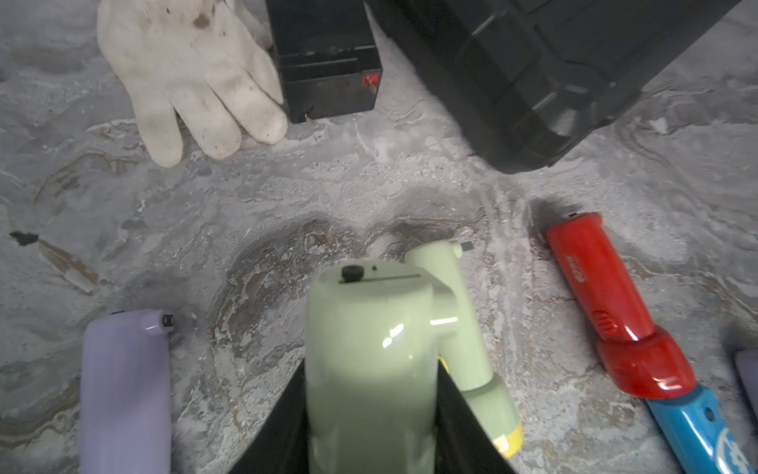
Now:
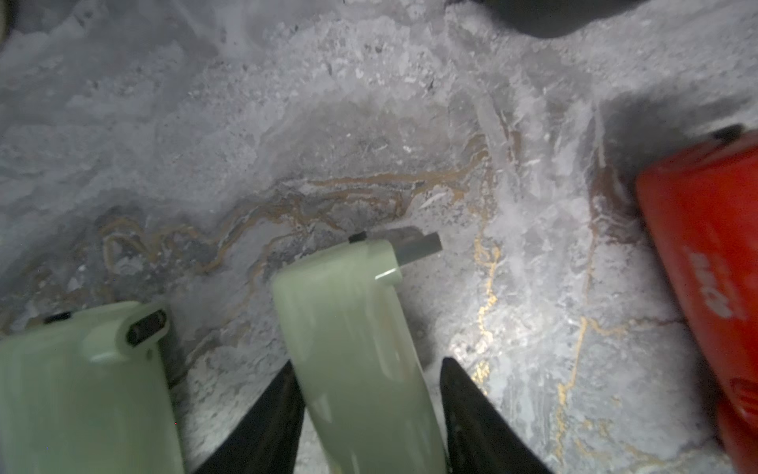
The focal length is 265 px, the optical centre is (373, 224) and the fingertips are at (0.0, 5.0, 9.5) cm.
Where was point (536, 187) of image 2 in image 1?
[507, 231]
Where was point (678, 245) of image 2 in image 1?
[564, 256]
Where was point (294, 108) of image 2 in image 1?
[405, 186]
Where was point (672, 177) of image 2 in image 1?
[556, 228]
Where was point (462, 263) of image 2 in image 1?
[478, 263]
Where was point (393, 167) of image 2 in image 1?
[447, 216]
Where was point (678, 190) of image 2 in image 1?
[559, 233]
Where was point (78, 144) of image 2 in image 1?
[303, 188]
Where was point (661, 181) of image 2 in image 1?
[554, 230]
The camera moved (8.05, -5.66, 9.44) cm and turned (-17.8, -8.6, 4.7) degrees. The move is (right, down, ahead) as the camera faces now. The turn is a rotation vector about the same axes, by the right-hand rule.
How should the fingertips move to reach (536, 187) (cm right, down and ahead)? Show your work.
In image 1: (507, 231)
Lens distortion: small
Without the rotation = (507, 231) rotated by (17.8, 8.6, -4.7) degrees = (567, 128)
Shift in y = 128 - 187 = -59 px
Pixels from centre = 128 - 224 = -96 px
Depth = (focal length × move down - pixels from centre × move ahead) / shift = (265 × (-5.66) - (-96) × 9.44) / (-59) = (-1499.9 - (-906.24)) / (-59) = -593.66 / (-59) = 10.1 cm
Right of the camera = (x - centre x) × depth / focal length = (536 - 373) × 10.1 / 265 = 6.2 cm
Down from the camera = (y - centre y) × depth / focal length = (187 - 224) × 10.1 / 265 = -1.4 cm
Offset = (right, down, depth) - fingertips = (6.2, -1.4, 10.1) - (0.0, 5.0, 9.5) = (6.2, -6.4, 0.6) cm
Would closing now pinch that exact spot? no
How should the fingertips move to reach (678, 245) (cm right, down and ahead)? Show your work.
In image 1: (564, 256)
Lens distortion: small
Without the rotation = (564, 256) rotated by (17.8, 8.6, -4.7) degrees = (636, 151)
Shift in y = 151 - 245 = -94 px
Pixels from centre = 151 - 224 = -73 px
Depth = (focal length × move down - pixels from centre × move ahead) / shift = (265 × (-5.66) - (-73) × 9.44) / (-94) = (-1499.9 - (-689.12)) / (-94) = -810.78 / (-94) = 8.6 cm
Right of the camera = (x - centre x) × depth / focal length = (678 - 373) × 8.6 / 265 = 9.9 cm
Down from the camera = (y - centre y) × depth / focal length = (245 - 224) × 8.6 / 265 = 0.7 cm
Offset = (right, down, depth) - fingertips = (9.9, 0.7, 8.6) - (0.0, 5.0, 9.5) = (9.9, -4.3, -0.9) cm
Would closing now pinch that exact spot? no
